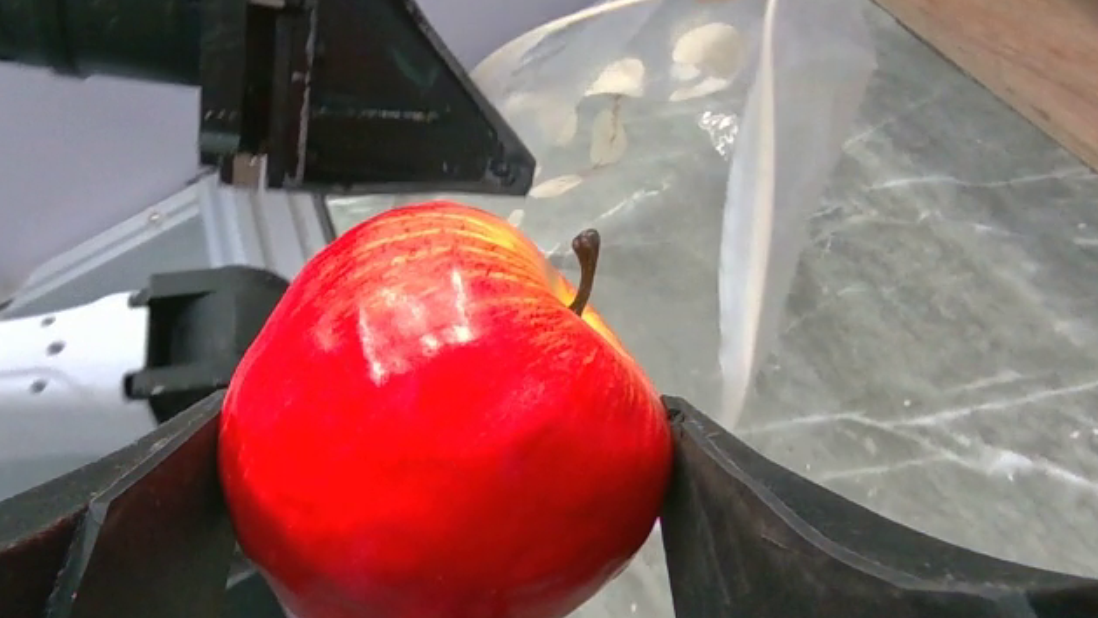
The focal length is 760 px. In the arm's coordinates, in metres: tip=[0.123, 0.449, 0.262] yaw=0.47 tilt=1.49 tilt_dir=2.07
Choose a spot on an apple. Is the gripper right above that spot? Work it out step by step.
Apple: at (449, 442)
Where the gripper would land: (452, 412)
Error right in the picture ≈ 0.013 m
Error up in the picture ≈ -0.025 m
Picture right, in the arm's axes = (cos(yaw), sin(yaw)) = (cos(0.47), sin(0.47)) = (0.892, 0.453)
Picture up, in the arm's axes = (-sin(yaw), cos(yaw)) = (-0.453, 0.892)
Move = error right × picture right + error up × picture up = 0.013 × (0.892, 0.453) + (-0.025) × (-0.453, 0.892) = (0.023, -0.016) m
Target = tip + move = (0.123, 0.449) + (0.023, -0.016) = (0.146, 0.433) m
Distance to move = √(0.023² + (-0.016)²) = 0.028 m
Lined up (within 0.02 m)? 0.028 ≥ 0.02, so no
